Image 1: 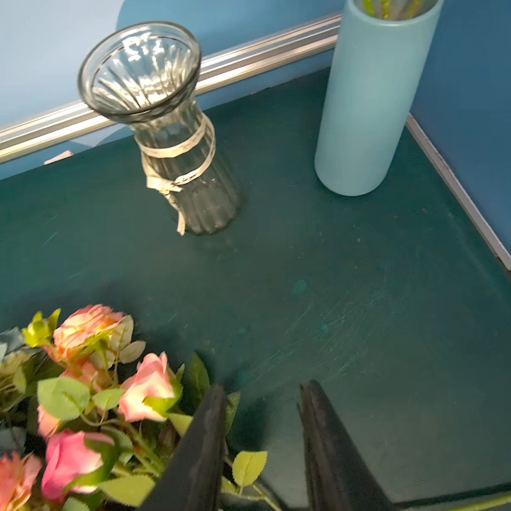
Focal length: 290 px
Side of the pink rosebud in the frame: left.
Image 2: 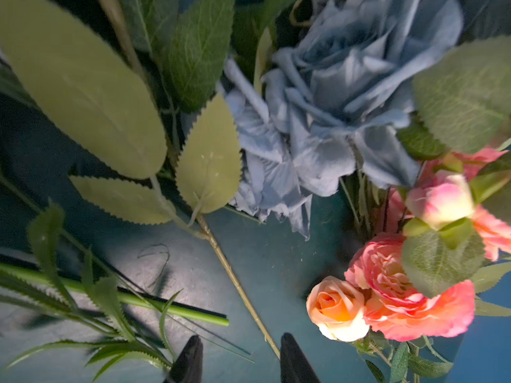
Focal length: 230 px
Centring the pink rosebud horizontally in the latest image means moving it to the left.
